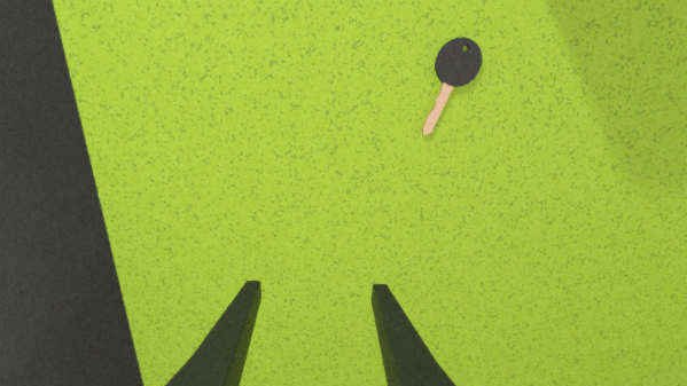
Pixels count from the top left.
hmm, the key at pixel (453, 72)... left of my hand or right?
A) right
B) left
A) right

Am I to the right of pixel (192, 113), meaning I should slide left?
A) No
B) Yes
B) Yes

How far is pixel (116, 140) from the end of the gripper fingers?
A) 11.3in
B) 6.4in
B) 6.4in

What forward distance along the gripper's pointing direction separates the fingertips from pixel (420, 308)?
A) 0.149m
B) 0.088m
B) 0.088m

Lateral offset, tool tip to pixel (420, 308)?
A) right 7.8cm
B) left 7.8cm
A) right 7.8cm

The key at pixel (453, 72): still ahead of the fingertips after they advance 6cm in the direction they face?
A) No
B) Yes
B) Yes

